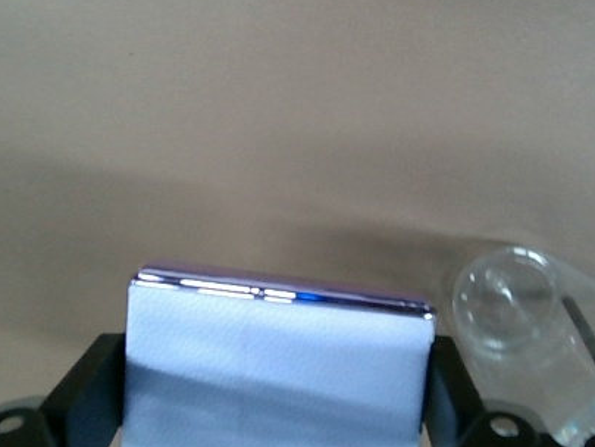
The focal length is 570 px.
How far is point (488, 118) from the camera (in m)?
0.274
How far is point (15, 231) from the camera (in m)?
0.274
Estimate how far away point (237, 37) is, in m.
0.262
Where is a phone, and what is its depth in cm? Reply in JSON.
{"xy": [271, 388], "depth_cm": 13.4}
